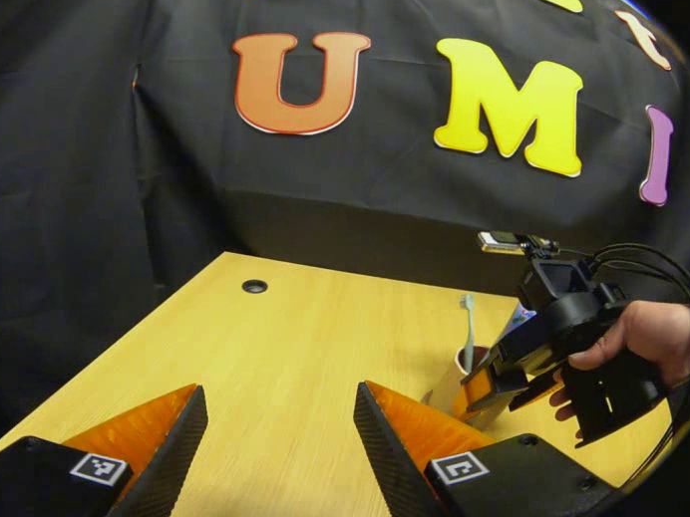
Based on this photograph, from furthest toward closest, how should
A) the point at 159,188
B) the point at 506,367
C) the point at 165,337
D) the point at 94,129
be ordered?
the point at 159,188
the point at 94,129
the point at 165,337
the point at 506,367

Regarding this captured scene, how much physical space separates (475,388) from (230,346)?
0.338m

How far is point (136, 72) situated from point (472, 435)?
36.32 inches

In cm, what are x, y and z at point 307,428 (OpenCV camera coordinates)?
(-3.5, 22.5, 32.1)

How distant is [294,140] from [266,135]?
6.4 cm

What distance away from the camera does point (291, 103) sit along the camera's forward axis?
60.2 centimetres

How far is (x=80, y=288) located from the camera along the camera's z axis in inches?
22.23

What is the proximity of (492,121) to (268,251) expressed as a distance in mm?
606

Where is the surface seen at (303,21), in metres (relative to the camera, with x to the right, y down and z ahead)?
(-0.057, -0.603, 0.521)

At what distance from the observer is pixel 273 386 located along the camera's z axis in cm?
37.5

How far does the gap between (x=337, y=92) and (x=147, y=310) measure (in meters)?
0.815

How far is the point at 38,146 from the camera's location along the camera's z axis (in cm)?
38.3

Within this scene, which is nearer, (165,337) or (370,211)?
(165,337)

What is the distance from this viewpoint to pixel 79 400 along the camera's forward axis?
247 millimetres

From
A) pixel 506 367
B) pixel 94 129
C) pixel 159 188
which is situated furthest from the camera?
pixel 159 188

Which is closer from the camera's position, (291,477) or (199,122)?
(291,477)

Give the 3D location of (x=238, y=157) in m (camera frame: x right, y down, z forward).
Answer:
(-0.230, -0.259, 0.652)

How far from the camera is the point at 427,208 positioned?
2.153ft

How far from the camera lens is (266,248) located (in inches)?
28.51

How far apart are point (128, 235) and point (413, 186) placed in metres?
0.696

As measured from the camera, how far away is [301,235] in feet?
2.299

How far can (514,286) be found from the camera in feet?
2.306

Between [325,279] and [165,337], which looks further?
[325,279]
